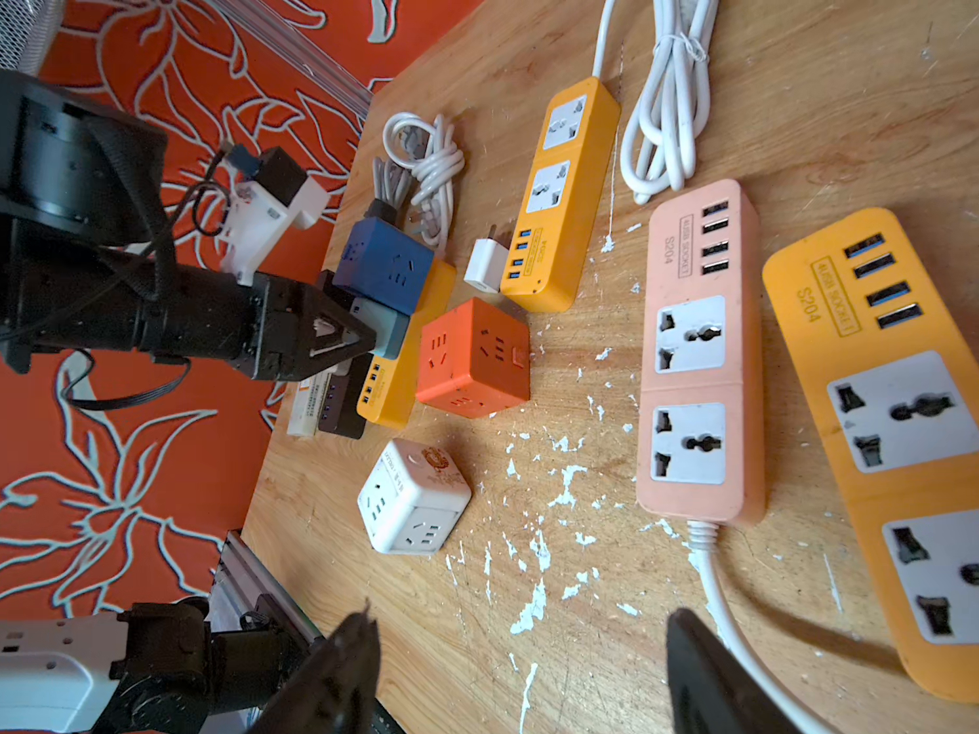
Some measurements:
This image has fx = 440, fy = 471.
max dimension of the pink power strip at column 696, row 353:
0.158 m
farther from viewpoint the white charger at column 486, row 265 vs the orange cube socket at column 475, row 357:
The white charger
the pink power strip at column 696, row 353 depth:
0.211 m
3D dist the small yellow power strip at column 403, row 370 to the orange cube socket at column 475, row 357:
0.142 m
